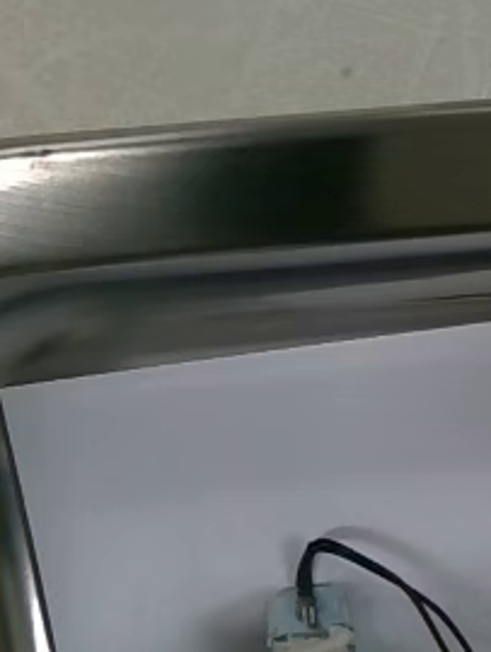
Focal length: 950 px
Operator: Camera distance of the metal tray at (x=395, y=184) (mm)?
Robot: ~88 millimeters
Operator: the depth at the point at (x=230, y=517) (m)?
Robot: ~0.126 meters
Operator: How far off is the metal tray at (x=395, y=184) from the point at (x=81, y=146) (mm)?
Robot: ~29 millimeters
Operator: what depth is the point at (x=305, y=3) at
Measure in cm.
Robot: ~11.3 centimeters
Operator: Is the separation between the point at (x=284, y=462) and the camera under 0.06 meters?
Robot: no
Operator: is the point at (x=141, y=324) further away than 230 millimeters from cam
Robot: no
